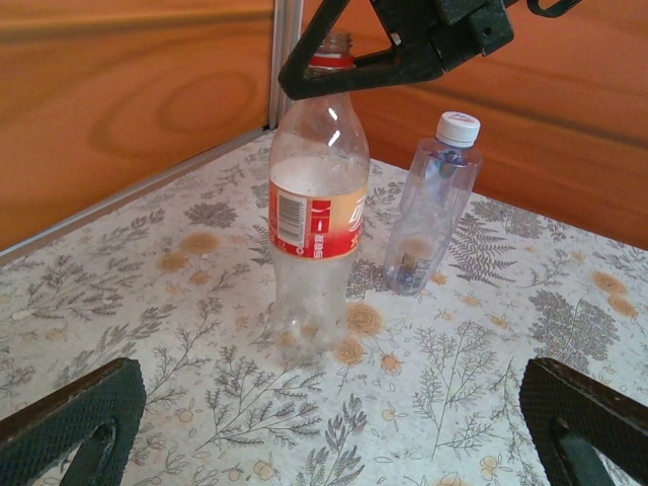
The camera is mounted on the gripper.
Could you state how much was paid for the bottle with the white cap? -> The photo cannot show its price.
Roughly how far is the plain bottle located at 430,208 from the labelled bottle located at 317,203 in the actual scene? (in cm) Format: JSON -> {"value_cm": 14.6}
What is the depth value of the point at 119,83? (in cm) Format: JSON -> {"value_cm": 47.3}
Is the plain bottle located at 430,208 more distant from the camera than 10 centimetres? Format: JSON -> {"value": true}
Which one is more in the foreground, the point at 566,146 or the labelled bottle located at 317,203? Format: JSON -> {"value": "labelled bottle located at 317,203"}
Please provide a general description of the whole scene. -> Two clear plastic bottles stand on a pale surface with a leafy floral print, and one of them has a red and yellow label while the other has a white cap. A black mechanical gripper reaches in from the top near the neck of the labelled bottle, and two dark gripper fingers are visible at the lower left and right. Orange panels form the background.
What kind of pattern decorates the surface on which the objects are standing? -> The surface is covered with a botanical pattern of grey leaves and sprigs with orange flowers on a pale background.
